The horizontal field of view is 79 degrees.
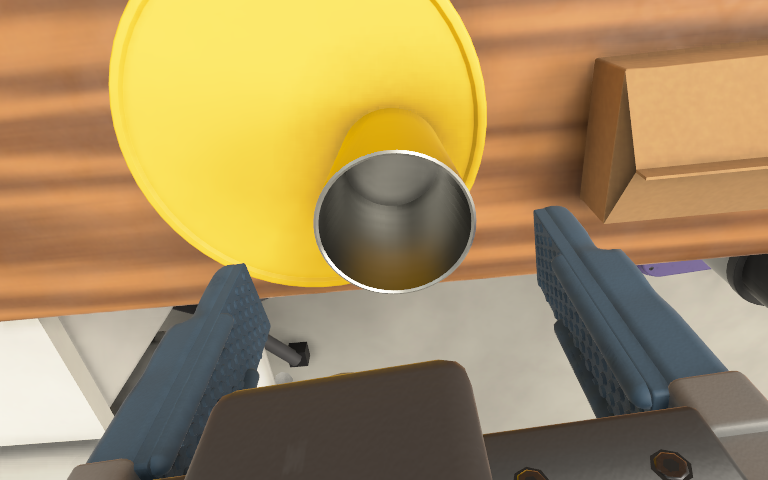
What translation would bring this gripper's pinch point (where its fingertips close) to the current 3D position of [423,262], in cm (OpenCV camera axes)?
(1.5, 0.0, 5.9)

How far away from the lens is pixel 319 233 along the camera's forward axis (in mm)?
191

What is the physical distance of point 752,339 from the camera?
153.8 cm

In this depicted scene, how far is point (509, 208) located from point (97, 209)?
0.373 m

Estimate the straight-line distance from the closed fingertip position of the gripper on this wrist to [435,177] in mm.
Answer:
115

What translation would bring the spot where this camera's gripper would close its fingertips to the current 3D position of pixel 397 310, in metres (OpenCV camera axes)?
(0.040, 0.212, 1.315)

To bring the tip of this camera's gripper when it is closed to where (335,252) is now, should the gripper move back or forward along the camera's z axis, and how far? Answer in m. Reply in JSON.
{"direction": "forward", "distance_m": 0.047}

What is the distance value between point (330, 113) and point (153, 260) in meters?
0.289

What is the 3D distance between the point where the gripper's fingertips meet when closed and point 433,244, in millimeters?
68

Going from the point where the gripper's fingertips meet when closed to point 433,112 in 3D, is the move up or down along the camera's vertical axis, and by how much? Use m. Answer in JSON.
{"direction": "up", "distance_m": 0.080}

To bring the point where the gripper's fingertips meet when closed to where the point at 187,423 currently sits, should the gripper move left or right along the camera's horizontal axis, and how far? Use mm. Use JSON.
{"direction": "left", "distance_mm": 46}

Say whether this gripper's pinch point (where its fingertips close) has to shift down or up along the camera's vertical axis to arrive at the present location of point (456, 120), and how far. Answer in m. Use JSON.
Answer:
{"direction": "up", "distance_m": 0.076}

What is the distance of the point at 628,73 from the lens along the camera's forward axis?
0.316 metres

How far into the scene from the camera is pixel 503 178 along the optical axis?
40.9 centimetres

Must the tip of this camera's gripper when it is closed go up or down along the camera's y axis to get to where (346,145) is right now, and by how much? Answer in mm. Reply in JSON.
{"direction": "up", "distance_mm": 53}

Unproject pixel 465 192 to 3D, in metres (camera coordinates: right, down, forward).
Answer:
(0.032, -0.018, 0.182)

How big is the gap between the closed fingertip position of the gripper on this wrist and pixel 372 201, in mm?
115

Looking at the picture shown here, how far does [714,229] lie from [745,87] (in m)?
0.167

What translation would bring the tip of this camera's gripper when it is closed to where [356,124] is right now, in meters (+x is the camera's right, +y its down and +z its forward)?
(-0.017, -0.071, 0.084)

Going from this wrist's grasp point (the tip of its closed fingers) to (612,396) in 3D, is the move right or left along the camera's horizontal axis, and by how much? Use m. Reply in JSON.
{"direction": "right", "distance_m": 0.047}
